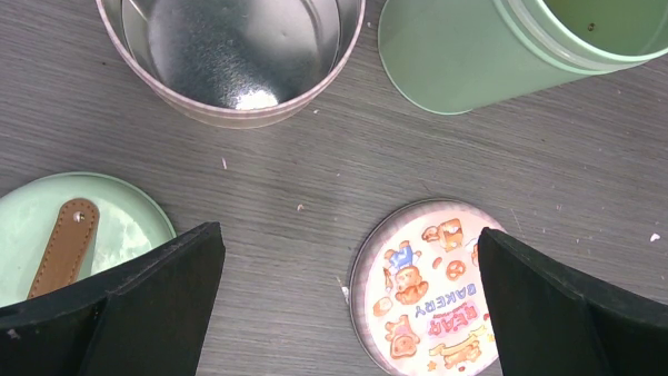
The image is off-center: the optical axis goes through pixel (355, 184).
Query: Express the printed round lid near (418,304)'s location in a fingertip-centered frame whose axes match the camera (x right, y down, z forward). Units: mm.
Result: (46, 66, 154)
